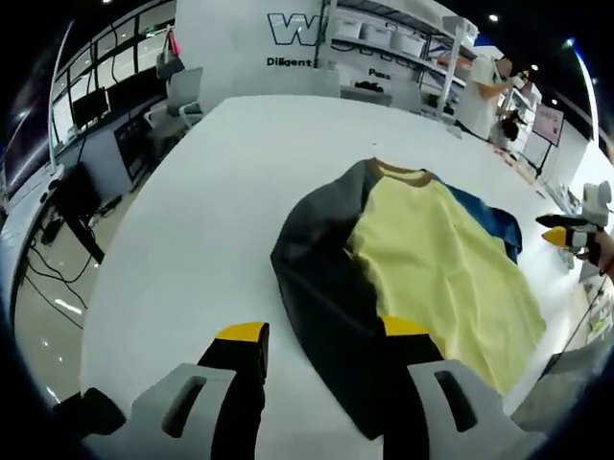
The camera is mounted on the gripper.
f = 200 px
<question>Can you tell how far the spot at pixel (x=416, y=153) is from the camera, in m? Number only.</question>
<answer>0.490</answer>
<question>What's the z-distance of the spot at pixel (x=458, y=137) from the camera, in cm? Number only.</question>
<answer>79.2</answer>
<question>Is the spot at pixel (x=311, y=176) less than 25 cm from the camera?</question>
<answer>no</answer>
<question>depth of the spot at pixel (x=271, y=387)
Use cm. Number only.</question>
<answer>13.5</answer>
